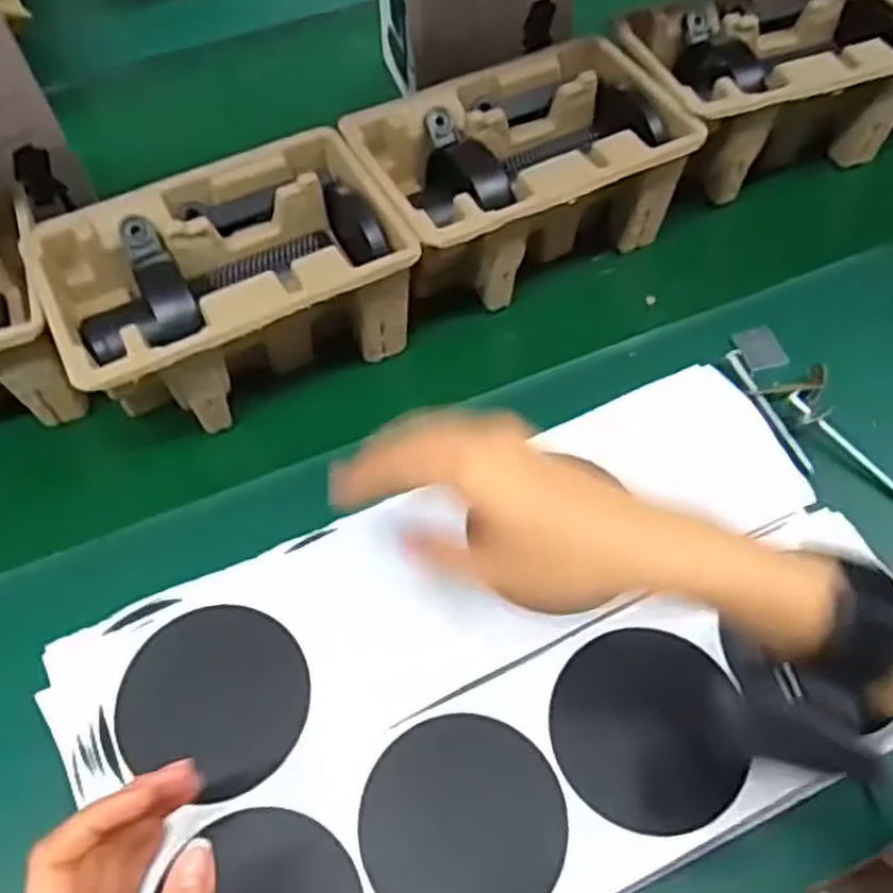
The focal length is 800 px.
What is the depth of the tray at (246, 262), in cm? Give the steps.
Edge pixels: (61, 362), (414, 234)
True size ~ 25.9 cm
Size in pixels = sqrt((414 - 61)**2 + (362 - 234)**2) = 375 px
Distance = focal length * true size / size in pixels = 800 * 25.9 / 375 = 55.3 cm
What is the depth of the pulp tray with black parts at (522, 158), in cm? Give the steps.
Edge pixels: (419, 261), (706, 135)
True size ~ 23.5 cm
Size in pixels = sqrt((706 - 419)**2 + (261 - 135)**2) = 313 px
Distance = focal length * true size / size in pixels = 800 * 23.5 / 313 = 60.1 cm
